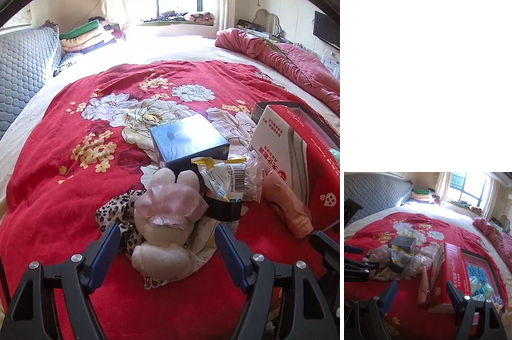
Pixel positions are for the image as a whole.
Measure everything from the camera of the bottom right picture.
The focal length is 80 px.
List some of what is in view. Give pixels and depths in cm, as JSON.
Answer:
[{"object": "red carton", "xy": [451, 275], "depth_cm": 14.9}]

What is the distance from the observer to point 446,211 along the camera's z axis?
4.046 feet

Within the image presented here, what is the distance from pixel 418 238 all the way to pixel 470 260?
0.27m

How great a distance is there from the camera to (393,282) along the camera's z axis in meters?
0.10

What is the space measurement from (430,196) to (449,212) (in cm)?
79.8

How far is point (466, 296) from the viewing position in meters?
0.07

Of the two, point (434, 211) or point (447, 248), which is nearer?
point (447, 248)

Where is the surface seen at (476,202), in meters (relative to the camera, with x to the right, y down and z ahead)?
(2.213, -2.416, 2.504)

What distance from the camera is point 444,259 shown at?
0.18 metres

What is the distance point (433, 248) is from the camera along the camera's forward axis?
0.34 m

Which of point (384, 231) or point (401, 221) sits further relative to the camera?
point (401, 221)

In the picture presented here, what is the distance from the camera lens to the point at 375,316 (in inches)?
1.63

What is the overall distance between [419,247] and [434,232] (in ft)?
0.63

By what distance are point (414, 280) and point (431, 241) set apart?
0.22 m

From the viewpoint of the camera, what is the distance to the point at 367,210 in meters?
0.53

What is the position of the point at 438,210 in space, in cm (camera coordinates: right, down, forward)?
(18.3, -76.4, 116.8)

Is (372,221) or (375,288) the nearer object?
(375,288)

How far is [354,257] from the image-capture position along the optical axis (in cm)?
21.3
